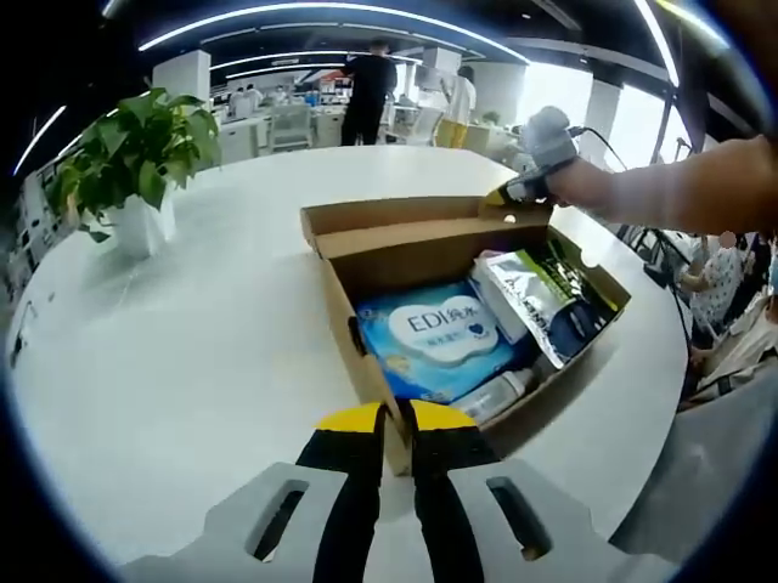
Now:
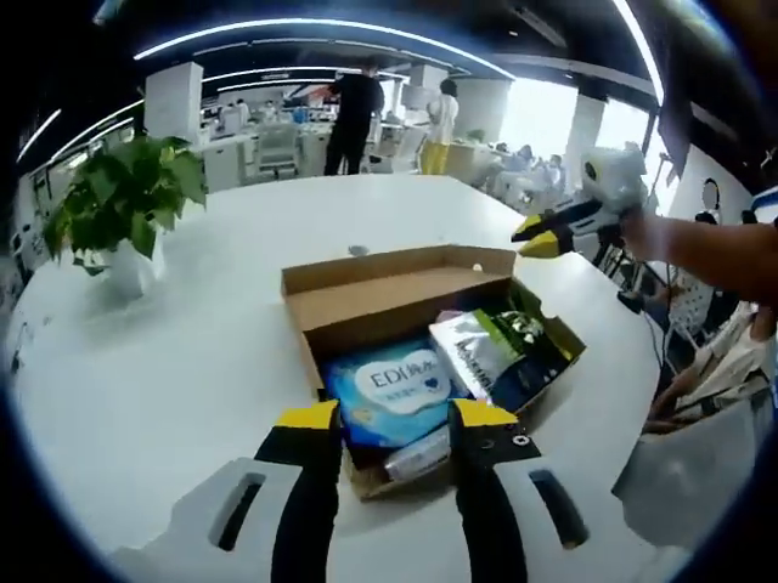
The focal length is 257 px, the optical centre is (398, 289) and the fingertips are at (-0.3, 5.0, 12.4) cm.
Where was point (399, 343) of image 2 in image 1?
[436, 287]
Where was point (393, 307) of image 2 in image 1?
[431, 238]
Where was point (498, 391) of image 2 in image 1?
[555, 333]
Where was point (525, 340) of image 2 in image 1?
[572, 285]
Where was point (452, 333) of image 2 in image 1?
[498, 270]
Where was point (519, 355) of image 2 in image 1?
[569, 298]
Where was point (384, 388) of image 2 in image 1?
[423, 332]
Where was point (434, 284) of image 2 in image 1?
[470, 227]
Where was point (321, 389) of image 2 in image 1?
[353, 320]
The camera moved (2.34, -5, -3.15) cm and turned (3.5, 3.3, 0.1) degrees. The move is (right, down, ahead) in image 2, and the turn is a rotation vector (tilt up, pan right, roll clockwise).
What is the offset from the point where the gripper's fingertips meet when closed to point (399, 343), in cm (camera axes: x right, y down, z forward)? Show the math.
Same point in image 1: (436, 287)
Lens distortion: small
Corrected for the turn = (436, 287) rotated by (-3.5, -3.3, -0.1) degrees = (421, 303)
Parallax in y = 303 - 343 = -40 px
Pixels from centre = 303 - 289 = 14 px
Depth = (focal length · move down - pixels from centre · move ahead) / parallax = (257 · (-5) - 14 · (-3.15)) / (-40) = (-1285 - (-44.1)) / (-40) = -1240.9 / (-40) = 31.0 cm
Right of the camera = (x - centre x) · depth / focal length = (399 - 398) · 31.0 / 257 = 0.1 cm
Down from the camera = (y - centre y) · depth / focal length = (343 - 289) · 31.0 / 257 = 6.5 cm
From the fingertips = (right, down, depth) - fingertips = (0.1, 6.5, 31.0) - (-0.3, 5.0, 12.4) = (0.4, 1.5, 18.6) cm
Between the fingers? no
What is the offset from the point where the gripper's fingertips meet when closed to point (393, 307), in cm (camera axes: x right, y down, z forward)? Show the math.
Same point in image 1: (431, 238)
Lens distortion: small
Corrected for the turn = (431, 238) rotated by (-3.5, -3.3, -0.1) degrees = (416, 254)
Parallax in y = 254 - 307 = -53 px
Pixels from centre = 254 - 289 = -35 px
Depth = (focal length · move down - pixels from centre · move ahead) / parallax = (257 · (-5) - (-35) · (-3.15)) / (-53) = (-1285 - 110.25) / (-53) = -1395.25 / (-53) = 26.3 cm
Right of the camera = (x - centre x) · depth / focal length = (393 - 398) · 26.3 / 257 = -0.5 cm
Down from the camera = (y - centre y) · depth / focal length = (307 - 289) · 26.3 / 257 = 1.8 cm
From the fingertips = (right, down, depth) - fingertips = (-0.5, 1.8, 26.3) - (-0.3, 5.0, 12.4) = (-0.2, -3.2, 13.9) cm
Between the fingers? no
